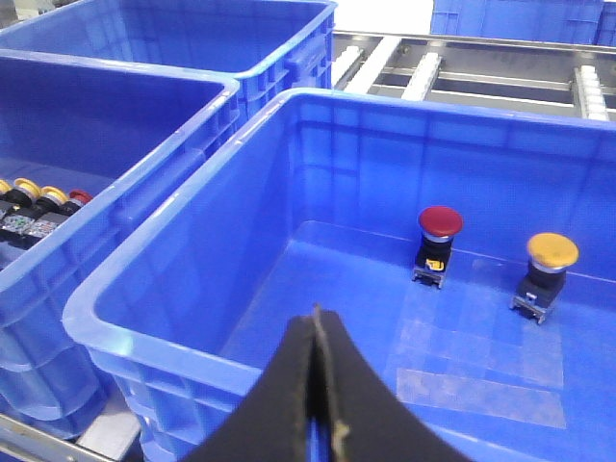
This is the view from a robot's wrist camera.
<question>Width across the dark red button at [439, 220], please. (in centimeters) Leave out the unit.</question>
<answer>3.6</answer>
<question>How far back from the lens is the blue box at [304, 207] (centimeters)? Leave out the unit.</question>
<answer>51.9</answer>
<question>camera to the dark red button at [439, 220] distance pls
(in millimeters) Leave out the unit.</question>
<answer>414</answer>
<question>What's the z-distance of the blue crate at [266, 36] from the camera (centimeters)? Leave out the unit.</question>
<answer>74.6</answer>
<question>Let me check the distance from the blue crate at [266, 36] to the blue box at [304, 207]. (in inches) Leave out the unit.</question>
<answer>14.3</answer>
